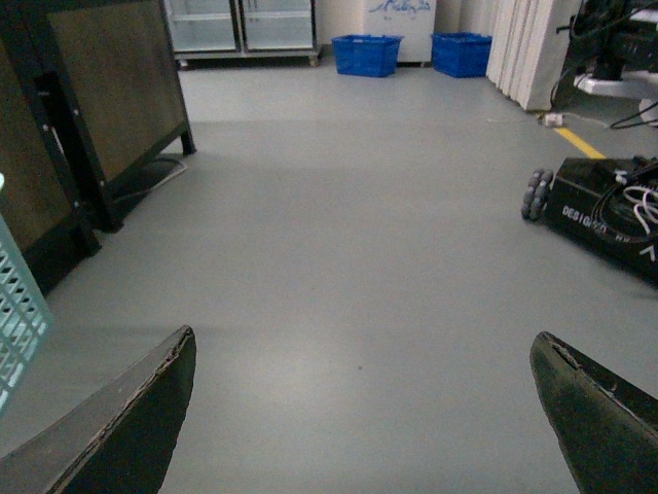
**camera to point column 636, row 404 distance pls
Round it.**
0.07 metres or so.

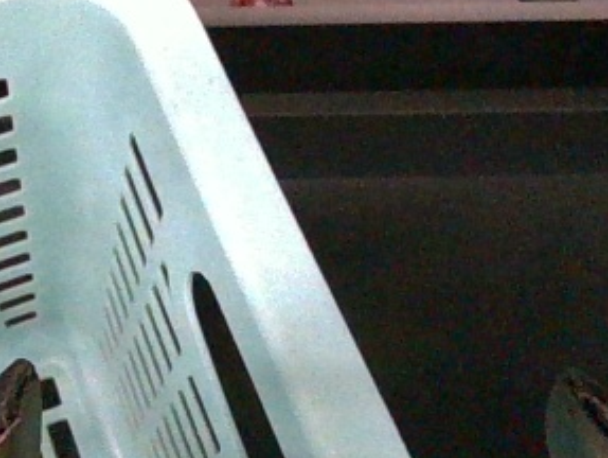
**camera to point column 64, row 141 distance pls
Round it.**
0.24 metres or so.

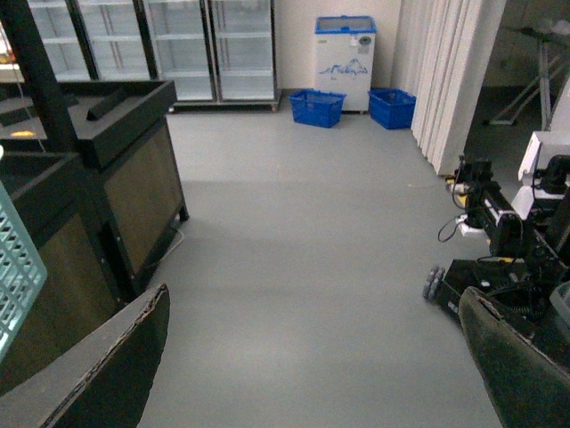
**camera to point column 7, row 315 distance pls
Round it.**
0.37 metres or so.

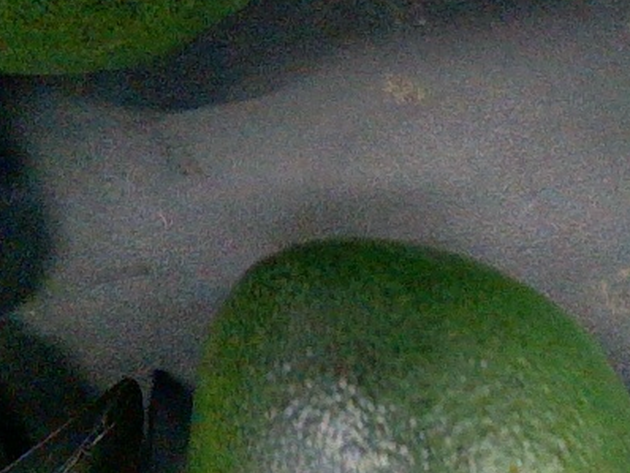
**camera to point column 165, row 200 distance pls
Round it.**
0.11 metres or so.

